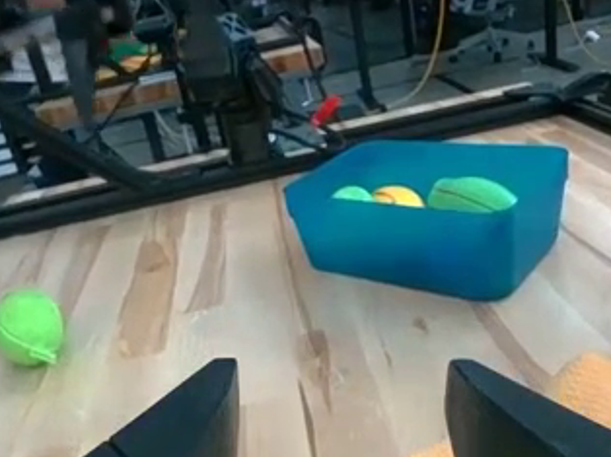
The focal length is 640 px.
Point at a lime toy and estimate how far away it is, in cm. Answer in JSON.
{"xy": [26, 317], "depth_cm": 45.4}
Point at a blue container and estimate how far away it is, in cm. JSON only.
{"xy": [464, 253], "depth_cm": 40.5}
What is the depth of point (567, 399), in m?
0.266
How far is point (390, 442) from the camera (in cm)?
32.3
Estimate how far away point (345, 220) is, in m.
0.456
